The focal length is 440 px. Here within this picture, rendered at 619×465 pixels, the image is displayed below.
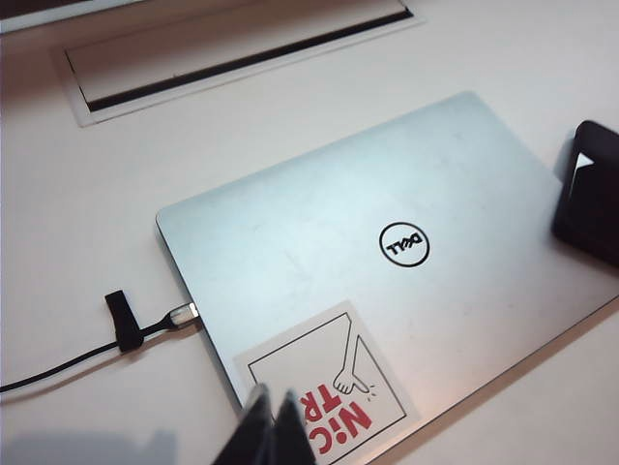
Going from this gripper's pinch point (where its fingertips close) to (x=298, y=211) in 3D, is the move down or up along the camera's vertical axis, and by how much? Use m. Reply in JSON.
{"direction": "up", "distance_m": 0.056}

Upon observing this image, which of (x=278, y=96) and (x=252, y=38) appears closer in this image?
(x=278, y=96)

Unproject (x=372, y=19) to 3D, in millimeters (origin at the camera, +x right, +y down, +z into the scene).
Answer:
(64, -247, 511)

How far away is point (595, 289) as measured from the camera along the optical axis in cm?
34.0

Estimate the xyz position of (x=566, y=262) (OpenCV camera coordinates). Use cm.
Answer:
(19.7, 2.2, 35.0)

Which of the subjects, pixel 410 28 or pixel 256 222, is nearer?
pixel 256 222

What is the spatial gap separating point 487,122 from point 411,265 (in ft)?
0.583

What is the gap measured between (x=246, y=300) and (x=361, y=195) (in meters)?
0.129

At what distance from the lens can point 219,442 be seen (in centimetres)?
28.3

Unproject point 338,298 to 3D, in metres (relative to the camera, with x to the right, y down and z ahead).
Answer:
(0.015, 0.047, 0.316)

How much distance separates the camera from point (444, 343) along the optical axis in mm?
308

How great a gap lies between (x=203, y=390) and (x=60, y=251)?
0.515 ft

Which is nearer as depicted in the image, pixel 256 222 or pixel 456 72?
pixel 256 222

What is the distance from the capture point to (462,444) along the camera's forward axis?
0.294 meters

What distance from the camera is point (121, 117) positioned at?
16.08 inches

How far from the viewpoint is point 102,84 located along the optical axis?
16.79 inches

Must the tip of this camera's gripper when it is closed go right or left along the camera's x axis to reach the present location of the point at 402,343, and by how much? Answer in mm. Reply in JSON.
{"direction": "right", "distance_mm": 68}

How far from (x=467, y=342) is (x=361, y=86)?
0.277 meters

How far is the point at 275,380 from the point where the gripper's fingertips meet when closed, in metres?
0.199

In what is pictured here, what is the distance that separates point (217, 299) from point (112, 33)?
0.332 metres

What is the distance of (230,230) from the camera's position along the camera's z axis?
0.337m

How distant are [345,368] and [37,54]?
1.402 feet

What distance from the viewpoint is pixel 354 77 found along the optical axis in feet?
1.513

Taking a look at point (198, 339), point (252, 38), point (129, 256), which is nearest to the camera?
point (198, 339)

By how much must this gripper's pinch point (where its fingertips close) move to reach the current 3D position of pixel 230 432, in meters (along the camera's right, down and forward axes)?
(-0.047, 0.091, 0.191)

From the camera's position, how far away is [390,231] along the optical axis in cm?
34.9

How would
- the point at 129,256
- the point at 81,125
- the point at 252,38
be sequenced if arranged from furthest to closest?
the point at 252,38 > the point at 81,125 > the point at 129,256
